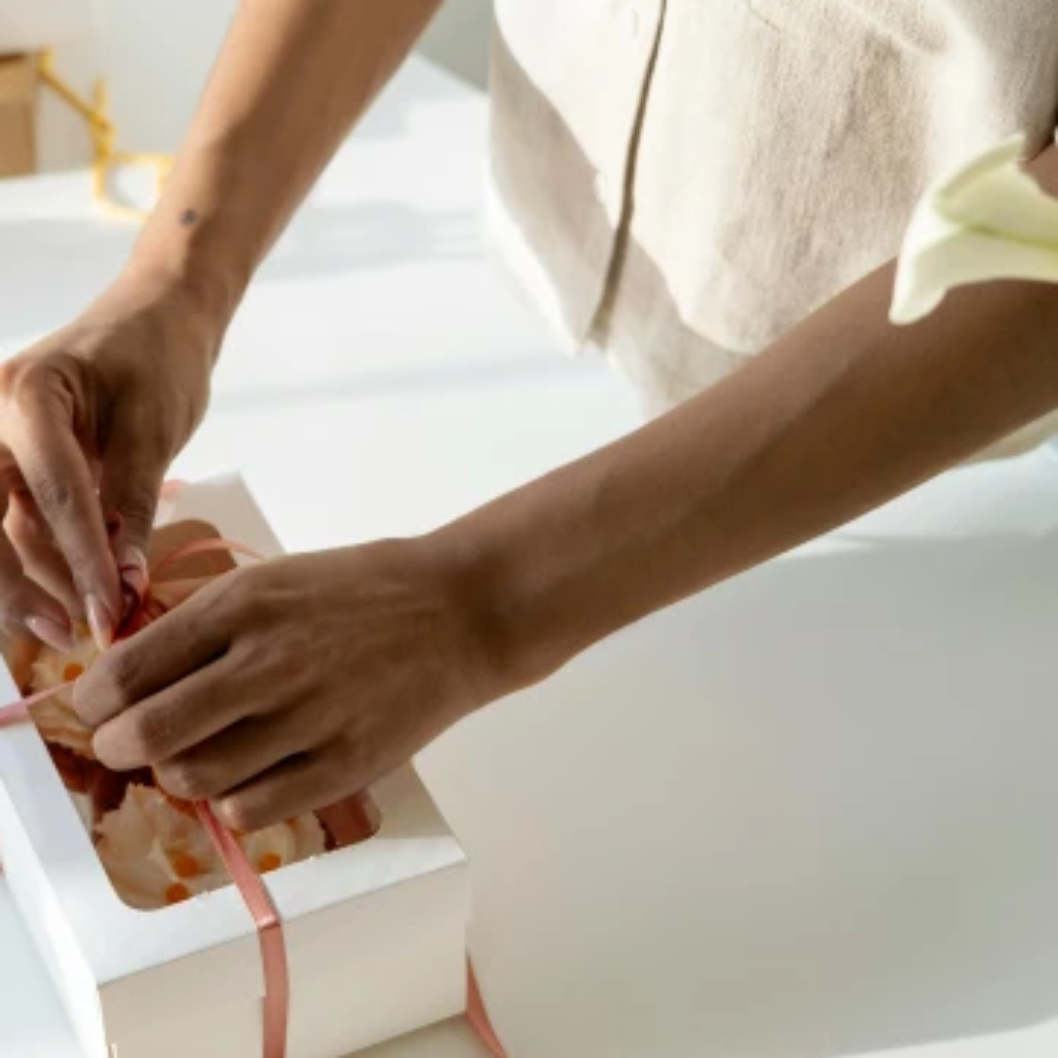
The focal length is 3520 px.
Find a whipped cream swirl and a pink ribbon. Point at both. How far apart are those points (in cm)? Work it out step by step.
Whipped cream swirl: at (185, 849), depth: about 122.0 cm
Pink ribbon: at (267, 901), depth: about 116.6 cm
Difference across the image: about 3.0 cm
Depth difference = 122.0 - 116.6 = 5.4 cm
Distance = sqrt(difference across the image^2 + depth difference^2) = sqrt(3.0^2 + 5.4^2) = 6.2 cm
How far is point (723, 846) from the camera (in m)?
1.29
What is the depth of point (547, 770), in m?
1.32
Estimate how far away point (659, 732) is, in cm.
133.6
